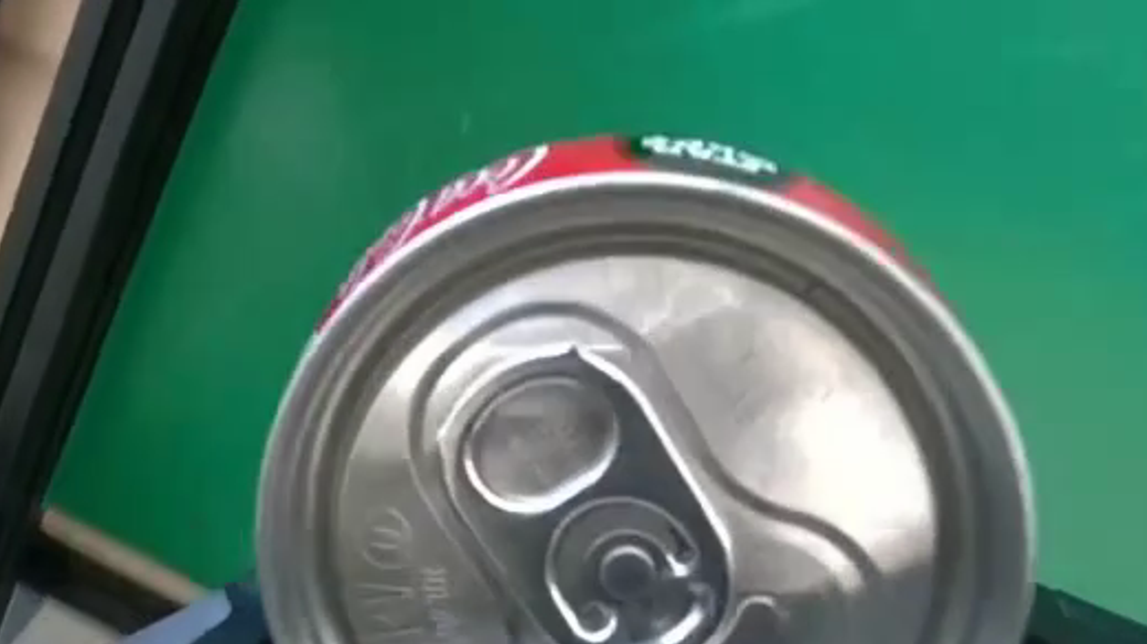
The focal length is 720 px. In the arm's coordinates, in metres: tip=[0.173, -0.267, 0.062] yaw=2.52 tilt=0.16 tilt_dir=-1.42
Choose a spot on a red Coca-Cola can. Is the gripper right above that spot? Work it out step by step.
Red Coca-Cola can: at (642, 497)
Going straight down, the gripper lands at: (614, 529)
Gap right in the image ≈ 0.004 m
Gap up in the image ≈ 0.022 m
Image right, in the arm's axes = (cos(yaw), sin(yaw)) = (cos(2.52), sin(2.52)) = (-0.813, 0.582)
Image up, in the arm's axes = (-sin(yaw), cos(yaw)) = (-0.582, -0.813)
Move = gap right · image right + gap up · image up = 0.004 · (-0.813, 0.582) + 0.022 · (-0.582, -0.813) = (-0.016, -0.016) m
New position = tip + move = (0.173, -0.267) + (-0.016, -0.016) = (0.157, -0.283) m
Length of the move = √((-0.016)² + (-0.016)²) = 0.023 m
Lined up (within 0.02 m)? 0.023 ≥ 0.02, so no
